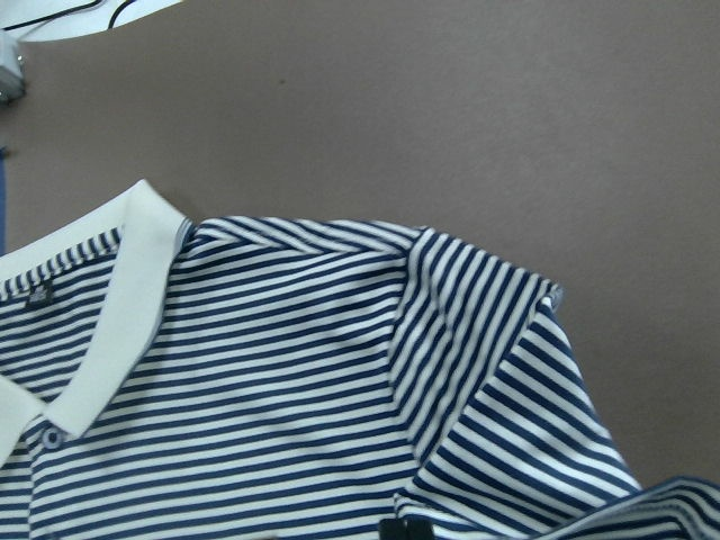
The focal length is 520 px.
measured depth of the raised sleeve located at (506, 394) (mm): 190
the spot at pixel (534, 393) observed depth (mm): 188
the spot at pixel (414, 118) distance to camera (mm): 254
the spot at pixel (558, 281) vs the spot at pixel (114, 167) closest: spot at pixel (558, 281)
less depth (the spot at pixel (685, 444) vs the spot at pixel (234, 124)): spot at pixel (685, 444)
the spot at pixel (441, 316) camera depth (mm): 216
